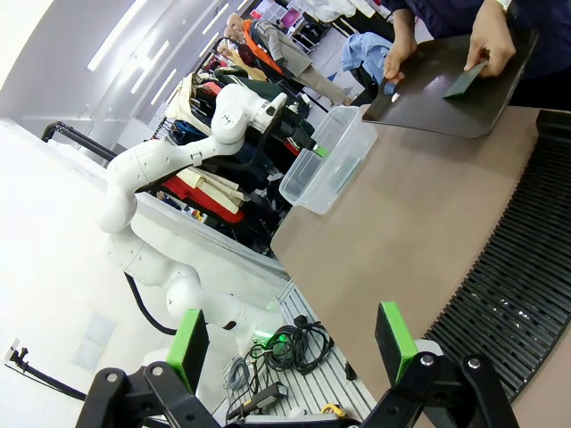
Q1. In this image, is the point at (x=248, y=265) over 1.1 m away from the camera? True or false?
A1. True.

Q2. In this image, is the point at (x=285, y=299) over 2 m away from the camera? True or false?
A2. False.

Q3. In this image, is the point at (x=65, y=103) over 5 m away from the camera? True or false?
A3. False.

